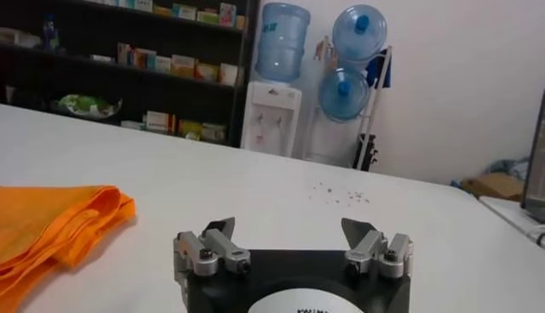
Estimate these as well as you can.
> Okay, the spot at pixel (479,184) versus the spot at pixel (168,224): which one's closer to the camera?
spot at pixel (168,224)
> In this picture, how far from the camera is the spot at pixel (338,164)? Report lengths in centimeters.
199
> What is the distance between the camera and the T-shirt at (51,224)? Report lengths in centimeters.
25
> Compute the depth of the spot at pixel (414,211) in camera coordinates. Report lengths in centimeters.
50
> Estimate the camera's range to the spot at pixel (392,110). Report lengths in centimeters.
189
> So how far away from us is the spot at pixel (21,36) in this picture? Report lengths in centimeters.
173
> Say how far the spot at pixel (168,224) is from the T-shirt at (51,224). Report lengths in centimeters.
12
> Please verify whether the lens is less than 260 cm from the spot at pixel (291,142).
Yes.
